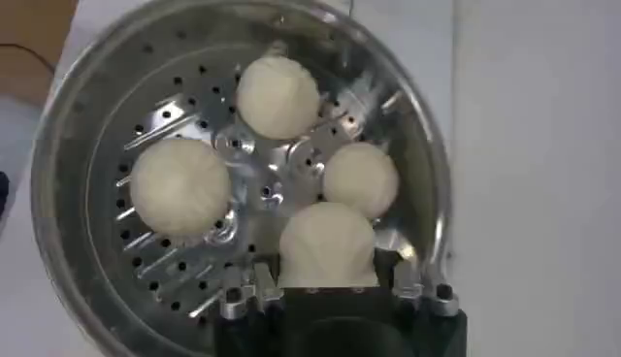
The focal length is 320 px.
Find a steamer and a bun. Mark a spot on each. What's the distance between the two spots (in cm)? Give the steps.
Steamer: pixel (67, 146), depth ≈ 20.1 cm
Bun: pixel (360, 178), depth ≈ 27.8 cm
Gap across the image ≈ 20.1 cm
Depth gap = 27.8 - 20.1 = 7.7 cm
Straight-line distance = sqrt(gap across the image^2 + depth gap^2) = sqrt(20.1^2 + 7.7^2) = 21.5 cm
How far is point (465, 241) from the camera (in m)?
0.513
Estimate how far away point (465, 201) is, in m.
0.532
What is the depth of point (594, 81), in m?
0.378
